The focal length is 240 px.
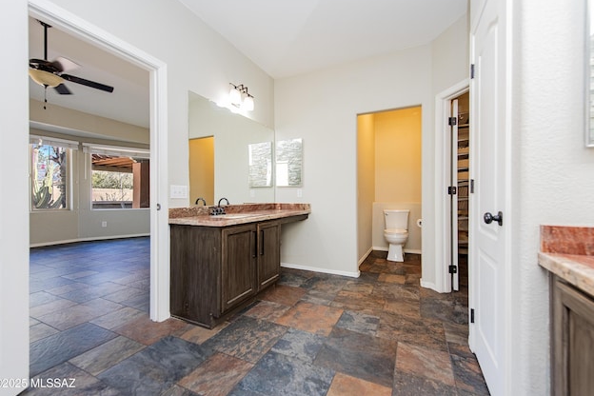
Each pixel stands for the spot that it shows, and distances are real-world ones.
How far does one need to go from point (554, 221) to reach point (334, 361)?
1322mm

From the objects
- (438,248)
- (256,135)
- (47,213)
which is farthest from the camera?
(47,213)

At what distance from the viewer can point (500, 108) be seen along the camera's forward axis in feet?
3.61

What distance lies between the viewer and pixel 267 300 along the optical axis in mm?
2401

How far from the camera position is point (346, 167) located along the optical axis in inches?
122

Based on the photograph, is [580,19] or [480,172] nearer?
[580,19]

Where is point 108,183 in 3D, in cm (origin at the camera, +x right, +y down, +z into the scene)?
(-460, -36, 589)

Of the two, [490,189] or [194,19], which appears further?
[194,19]

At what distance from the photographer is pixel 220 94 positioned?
2615 millimetres

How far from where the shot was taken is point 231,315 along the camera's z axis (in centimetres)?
207

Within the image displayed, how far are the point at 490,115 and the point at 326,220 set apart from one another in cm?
221

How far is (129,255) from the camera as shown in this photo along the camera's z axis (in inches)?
169

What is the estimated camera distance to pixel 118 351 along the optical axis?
1.60 m

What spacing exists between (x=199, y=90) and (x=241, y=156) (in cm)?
97

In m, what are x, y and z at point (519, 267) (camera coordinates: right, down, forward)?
(0.84, 0.26, 0.91)

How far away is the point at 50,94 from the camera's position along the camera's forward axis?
160 inches

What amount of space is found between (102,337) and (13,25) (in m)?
1.98

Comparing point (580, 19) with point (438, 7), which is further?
point (438, 7)

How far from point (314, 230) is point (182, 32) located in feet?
8.47

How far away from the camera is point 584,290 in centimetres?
64

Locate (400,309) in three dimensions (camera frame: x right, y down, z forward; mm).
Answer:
(932, 1008, 2178)

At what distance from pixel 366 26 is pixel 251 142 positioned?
1834 millimetres

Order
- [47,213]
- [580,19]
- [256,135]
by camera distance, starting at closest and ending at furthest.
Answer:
[580,19] < [256,135] < [47,213]
